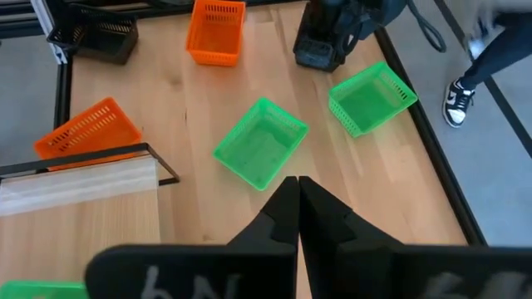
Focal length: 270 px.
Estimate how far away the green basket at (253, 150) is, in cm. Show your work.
Actual size ≈ 15.2 cm
Edge pixels: (236, 173), (284, 111)
Apparent size = √((284 − 236)² + (173 − 111)²) = 78 px
Depth = focal length × actual size / apparent size = 270 × 15.2 / 78 = 52.6 cm
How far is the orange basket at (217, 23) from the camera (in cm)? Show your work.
Actual size ≈ 12.4 cm
Edge pixels: (189, 29), (241, 35)
Apparent size = √((241 − 189)² + (35 − 29)²) = 52 px
Depth = focal length × actual size / apparent size = 270 × 12.4 / 52 = 64.4 cm
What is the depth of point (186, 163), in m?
0.525
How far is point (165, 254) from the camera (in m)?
0.034
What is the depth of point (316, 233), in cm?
7.4
